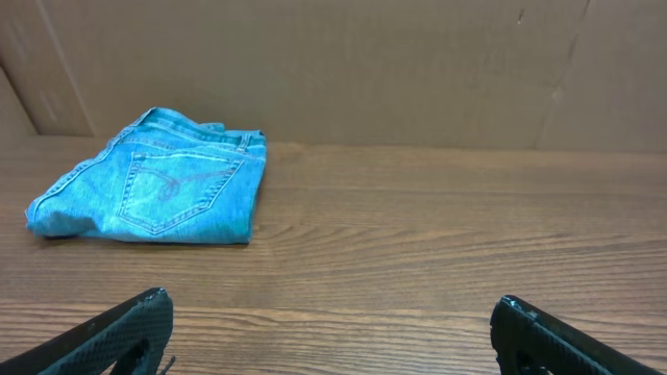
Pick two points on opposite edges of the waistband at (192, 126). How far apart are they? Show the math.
Actual span ≈ 19.5 cm
Edge pixels: (143, 115), (265, 144)
Apparent span = √((265 − 143)² + (144 − 115)²) = 125 px
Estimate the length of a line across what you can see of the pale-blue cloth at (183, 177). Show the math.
Actual span ≈ 23.0 cm
Edge pixels: (72, 170), (260, 182)
Apparent span = √((260 − 72)² + (182 − 170)²) = 188 px
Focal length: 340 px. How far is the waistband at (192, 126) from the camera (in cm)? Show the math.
Depth = focal length × actual span / apparent span = 340 × 19.5 / 125 = 53.0 cm
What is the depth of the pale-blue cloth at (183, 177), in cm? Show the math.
Depth = focal length × actual span / apparent span = 340 × 23.0 / 188 = 41.6 cm
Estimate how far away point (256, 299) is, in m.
0.308
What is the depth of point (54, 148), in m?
0.578
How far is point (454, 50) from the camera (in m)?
0.536
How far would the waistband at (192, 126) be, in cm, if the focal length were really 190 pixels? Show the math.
Depth = focal length × actual span / apparent span = 190 × 19.5 / 125 = 29.6 cm
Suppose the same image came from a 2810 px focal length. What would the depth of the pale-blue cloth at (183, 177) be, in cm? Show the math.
Depth = focal length × actual span / apparent span = 2810 × 23.0 / 188 = 343.8 cm
